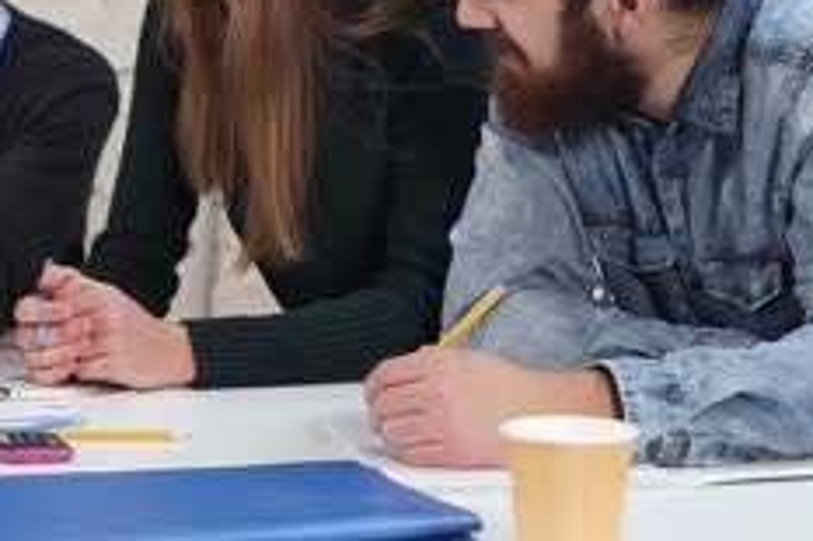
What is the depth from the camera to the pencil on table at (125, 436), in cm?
232.8
